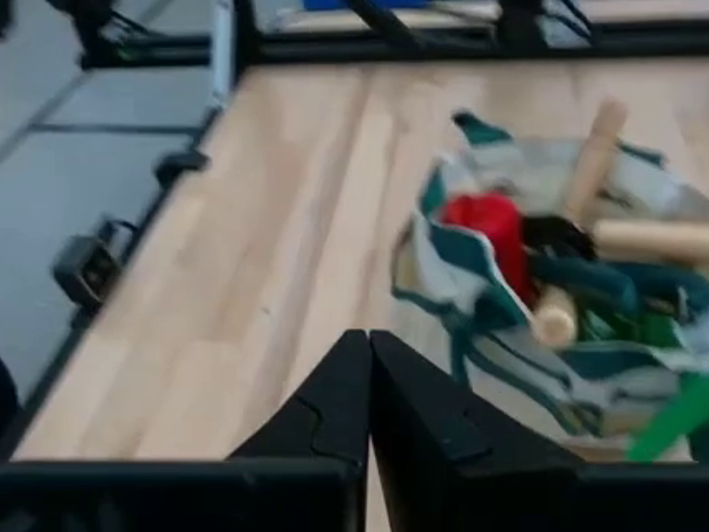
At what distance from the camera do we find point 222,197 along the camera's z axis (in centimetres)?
55.4

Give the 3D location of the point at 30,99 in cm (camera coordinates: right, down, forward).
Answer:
(-170.7, -87.5, 265.9)

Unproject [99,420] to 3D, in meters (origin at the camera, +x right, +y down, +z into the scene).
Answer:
(-0.190, 0.115, 0.385)

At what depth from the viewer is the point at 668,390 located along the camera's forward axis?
247 mm

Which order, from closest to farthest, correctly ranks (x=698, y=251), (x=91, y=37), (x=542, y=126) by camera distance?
(x=698, y=251) → (x=542, y=126) → (x=91, y=37)

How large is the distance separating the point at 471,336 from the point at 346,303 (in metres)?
0.182

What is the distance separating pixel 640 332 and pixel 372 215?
0.952 feet

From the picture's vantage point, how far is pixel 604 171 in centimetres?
33.6

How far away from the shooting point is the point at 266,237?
50.8cm

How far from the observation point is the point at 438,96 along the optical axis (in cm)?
65.4

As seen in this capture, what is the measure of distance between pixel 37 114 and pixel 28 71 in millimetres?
570

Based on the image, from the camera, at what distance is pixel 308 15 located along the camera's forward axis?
82.3 cm

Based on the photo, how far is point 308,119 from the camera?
64.3 cm

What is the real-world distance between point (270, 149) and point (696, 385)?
1.587 ft

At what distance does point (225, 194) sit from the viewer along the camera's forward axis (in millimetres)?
558

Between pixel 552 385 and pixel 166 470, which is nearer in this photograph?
pixel 166 470

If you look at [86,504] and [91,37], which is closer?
[86,504]

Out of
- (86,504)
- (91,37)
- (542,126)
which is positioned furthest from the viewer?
(91,37)

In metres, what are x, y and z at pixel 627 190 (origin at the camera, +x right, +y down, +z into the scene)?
(0.163, -0.045, 0.334)

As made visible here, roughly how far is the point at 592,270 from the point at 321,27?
642 millimetres

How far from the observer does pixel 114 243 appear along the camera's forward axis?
20.10 inches

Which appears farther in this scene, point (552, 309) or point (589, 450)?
point (589, 450)

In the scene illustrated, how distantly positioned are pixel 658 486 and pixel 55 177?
251.0 centimetres
